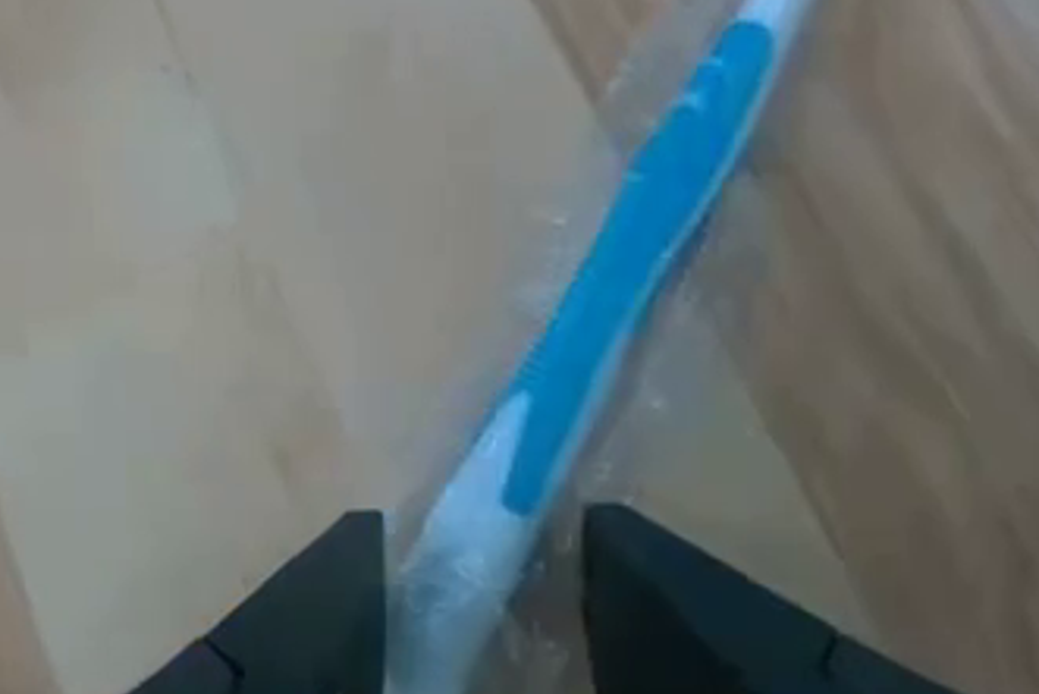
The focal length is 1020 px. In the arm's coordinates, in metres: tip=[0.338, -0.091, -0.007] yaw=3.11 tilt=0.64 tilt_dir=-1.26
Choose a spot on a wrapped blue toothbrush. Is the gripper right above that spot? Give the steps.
Wrapped blue toothbrush: pixel (648, 252)
Spot straight below the gripper: (496, 532)
Error right in the image ≈ 0.018 m
Error up in the image ≈ 0.030 m
Image right, in the arm's axes = (cos(yaw), sin(yaw)) = (cos(3.11), sin(3.11)) = (-1.000, 0.032)
Image up, in the arm's axes = (-sin(yaw), cos(yaw)) = (-0.032, -1.000)
Move = error right × image right + error up × image up = 0.018 × (-1.000, 0.032) + 0.030 × (-0.032, -1.000) = (-0.019, -0.029) m
Target = tip + move = (0.338, -0.091) + (-0.019, -0.029) = (0.319, -0.120) m
Length of the move = √((-0.019)² + (-0.029)²) = 0.035 m
Lined up (within 0.02 m)? 0.035 ≥ 0.02, so no
